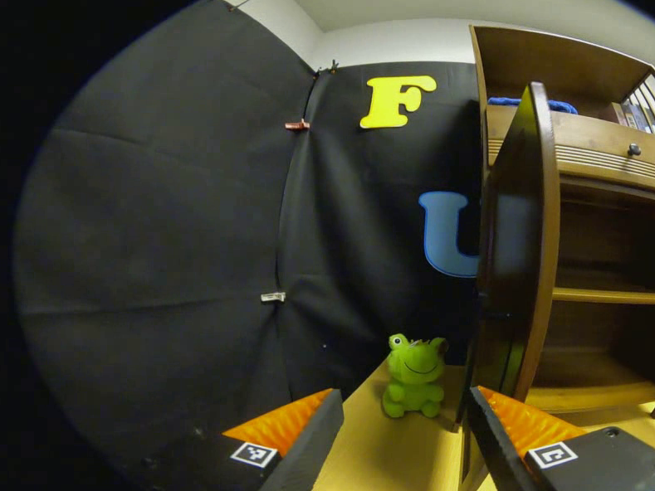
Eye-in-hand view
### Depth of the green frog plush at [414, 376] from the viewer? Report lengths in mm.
482

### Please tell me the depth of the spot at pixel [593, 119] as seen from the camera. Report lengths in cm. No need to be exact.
24

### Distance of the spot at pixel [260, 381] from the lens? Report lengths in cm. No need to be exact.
84

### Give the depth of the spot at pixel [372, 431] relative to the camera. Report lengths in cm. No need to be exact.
45

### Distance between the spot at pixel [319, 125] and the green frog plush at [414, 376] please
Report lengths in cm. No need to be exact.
103

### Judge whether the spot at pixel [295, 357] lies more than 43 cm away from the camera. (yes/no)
Yes

